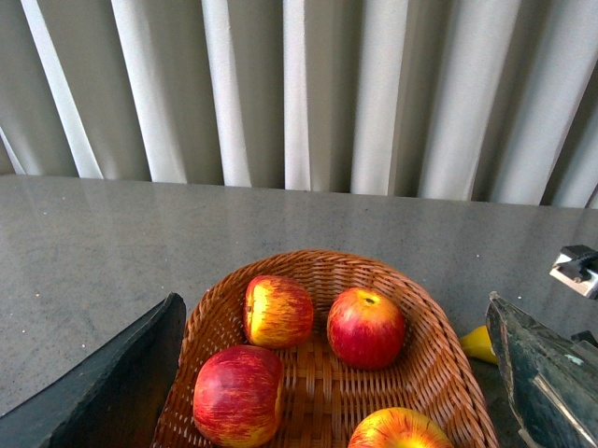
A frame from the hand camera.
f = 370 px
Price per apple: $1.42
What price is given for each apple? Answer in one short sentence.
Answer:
Each apple is priced at $1.42.
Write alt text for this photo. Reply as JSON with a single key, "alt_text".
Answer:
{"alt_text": "Red and yellow apples in a woven basket on a grey surface, with a pleated curtain behind"}
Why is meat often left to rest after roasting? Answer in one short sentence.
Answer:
Resting helps the meat keep more of its juices when it is cut.
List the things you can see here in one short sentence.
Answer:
I can see apples, a wicker basket, a grey surface, a curtain, dark gripper fingers and part of a yellow object behind the basket.
Pick the nearer of the surface at [292, 383] and the surface at [437, 74].
Answer:
The surface at [292, 383] sits closer.
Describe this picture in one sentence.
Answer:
A round brown wicker basket holding red and yellow apples sits on a grey surface in front of a pale curtain, with dark gripper fingers at the sides of the view.
Let me check the distance from the surface at [110, 189] to the grey curtain at [299, 92]. Use millimeters.
Answer:
Roughly 417mm.
